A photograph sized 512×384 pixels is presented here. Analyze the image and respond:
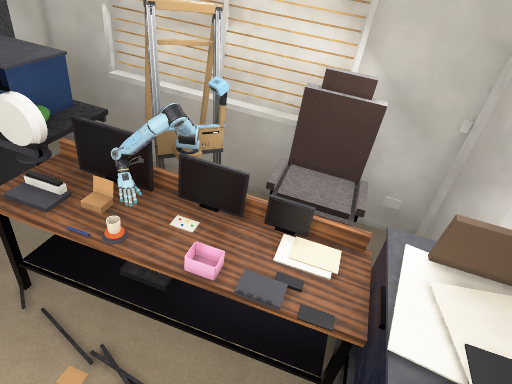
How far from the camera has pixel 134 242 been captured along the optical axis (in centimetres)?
175.1

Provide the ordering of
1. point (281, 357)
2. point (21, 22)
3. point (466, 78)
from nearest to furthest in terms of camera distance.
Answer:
point (281, 357)
point (466, 78)
point (21, 22)

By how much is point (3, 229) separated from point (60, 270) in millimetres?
392

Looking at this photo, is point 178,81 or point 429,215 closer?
point 429,215

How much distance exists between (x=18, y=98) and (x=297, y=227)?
174.8cm

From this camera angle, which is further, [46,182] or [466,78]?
[466,78]

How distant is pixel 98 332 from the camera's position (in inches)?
82.99

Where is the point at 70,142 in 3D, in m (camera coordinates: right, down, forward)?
(-1.197, -0.319, 2.225)

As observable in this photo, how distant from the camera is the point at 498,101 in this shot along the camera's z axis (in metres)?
2.218

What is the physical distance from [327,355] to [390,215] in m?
1.559

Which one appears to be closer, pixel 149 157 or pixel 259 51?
pixel 149 157

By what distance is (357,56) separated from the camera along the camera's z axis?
249.0 centimetres

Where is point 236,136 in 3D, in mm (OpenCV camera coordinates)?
(-188, -535, 3324)

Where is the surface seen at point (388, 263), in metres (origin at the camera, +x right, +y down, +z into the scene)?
(0.578, 0.312, 1.505)

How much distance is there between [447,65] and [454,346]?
2.066 m

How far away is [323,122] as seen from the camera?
8.309 ft

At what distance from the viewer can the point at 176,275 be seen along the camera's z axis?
65.02 inches

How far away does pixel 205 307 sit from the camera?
6.754 feet

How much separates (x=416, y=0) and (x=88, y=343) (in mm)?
3051

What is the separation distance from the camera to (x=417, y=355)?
1.139 meters

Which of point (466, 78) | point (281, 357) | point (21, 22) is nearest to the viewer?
point (281, 357)

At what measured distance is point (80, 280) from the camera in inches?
82.30

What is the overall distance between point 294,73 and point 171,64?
42.42 inches
